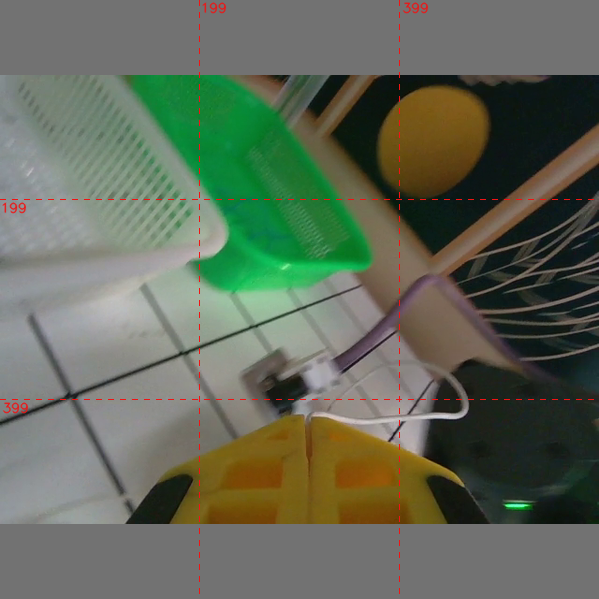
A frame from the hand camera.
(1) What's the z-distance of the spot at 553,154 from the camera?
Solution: 532 mm
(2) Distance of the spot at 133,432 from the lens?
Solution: 272 mm
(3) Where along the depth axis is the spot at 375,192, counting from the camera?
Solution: 687 mm
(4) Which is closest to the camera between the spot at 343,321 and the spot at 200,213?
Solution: The spot at 200,213
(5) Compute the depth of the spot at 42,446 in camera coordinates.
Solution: 233 mm
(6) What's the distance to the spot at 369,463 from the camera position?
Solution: 71 mm
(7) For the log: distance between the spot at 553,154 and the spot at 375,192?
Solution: 273 mm
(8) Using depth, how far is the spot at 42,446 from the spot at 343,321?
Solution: 397 mm
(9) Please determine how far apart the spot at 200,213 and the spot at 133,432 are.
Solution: 181 mm
